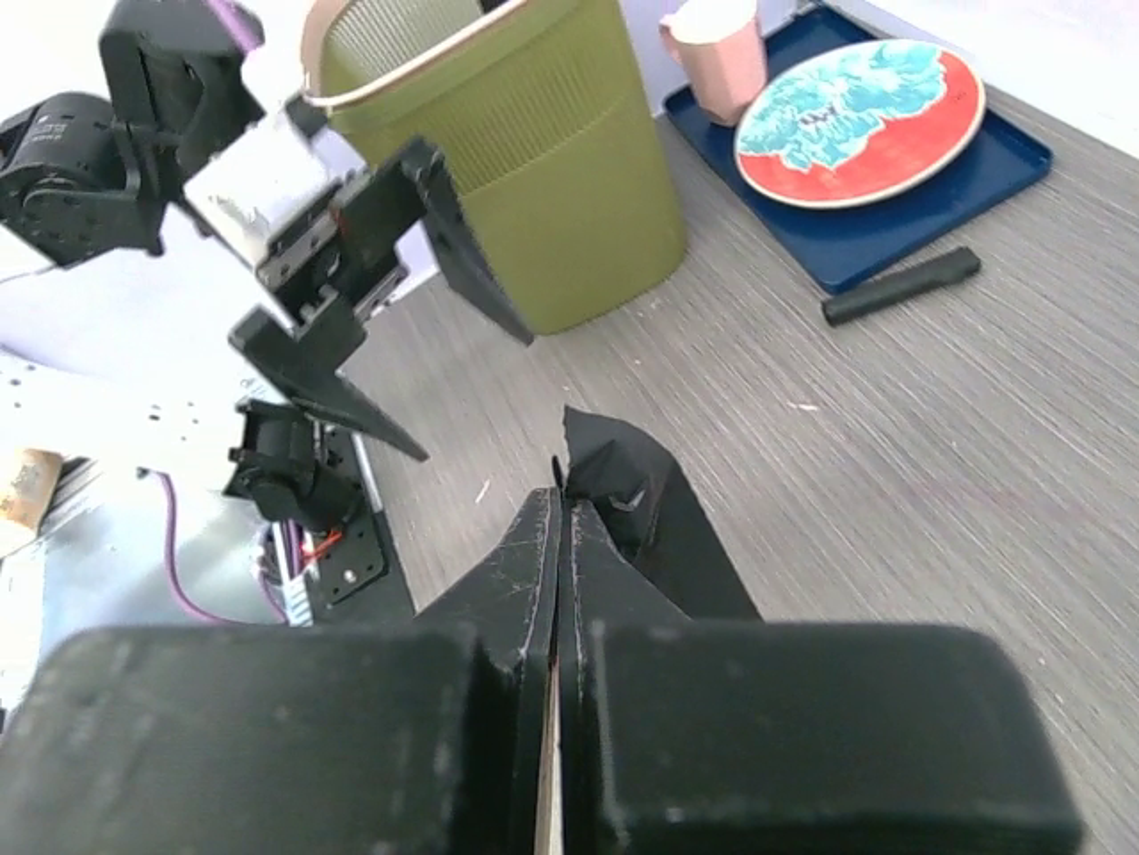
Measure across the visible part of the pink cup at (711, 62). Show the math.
Real size ≈ 8.2 cm
Endpoints: (682, 67), (765, 54)
Size in pixels = √((765 - 682)² + (67 - 54)²) = 84 px
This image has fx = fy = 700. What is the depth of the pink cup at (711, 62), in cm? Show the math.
Distance = focal length × real size / size in pixels = 700 × 8.2 / 84 = 68.3 cm
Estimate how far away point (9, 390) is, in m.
0.489
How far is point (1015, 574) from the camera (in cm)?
44.6
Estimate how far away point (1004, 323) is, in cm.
52.9
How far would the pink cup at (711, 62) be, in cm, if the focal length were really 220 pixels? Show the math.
Distance = focal length × real size / size in pixels = 220 × 8.2 / 84 = 21.5 cm
